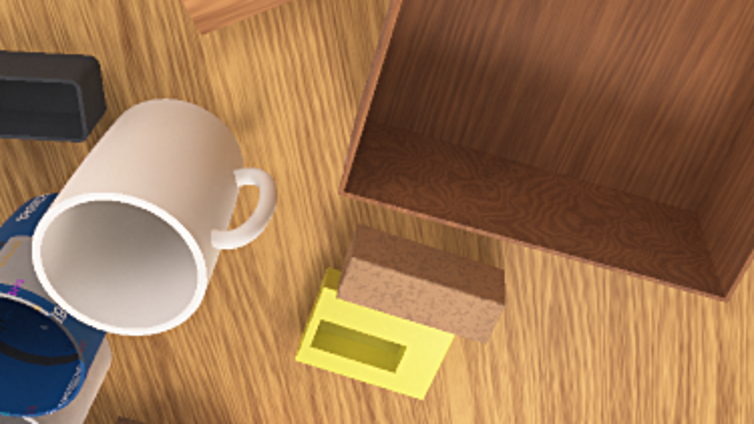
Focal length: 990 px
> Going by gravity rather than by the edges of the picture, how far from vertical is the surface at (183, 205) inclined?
0°
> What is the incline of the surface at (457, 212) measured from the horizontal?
89°
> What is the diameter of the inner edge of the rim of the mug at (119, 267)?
8.2 cm
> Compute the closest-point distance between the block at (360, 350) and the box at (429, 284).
0.6 cm
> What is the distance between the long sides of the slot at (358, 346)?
2.5 cm
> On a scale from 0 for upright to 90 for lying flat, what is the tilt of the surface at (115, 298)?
0°
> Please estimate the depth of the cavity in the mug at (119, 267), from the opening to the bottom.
10.3 cm
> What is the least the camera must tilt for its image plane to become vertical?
56°
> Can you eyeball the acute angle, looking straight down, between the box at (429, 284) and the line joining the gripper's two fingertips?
18°
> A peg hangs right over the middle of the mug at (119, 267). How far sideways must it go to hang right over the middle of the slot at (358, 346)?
16.6 cm
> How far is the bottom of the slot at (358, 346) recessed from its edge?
1.8 cm
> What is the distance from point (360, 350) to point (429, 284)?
9.4 cm
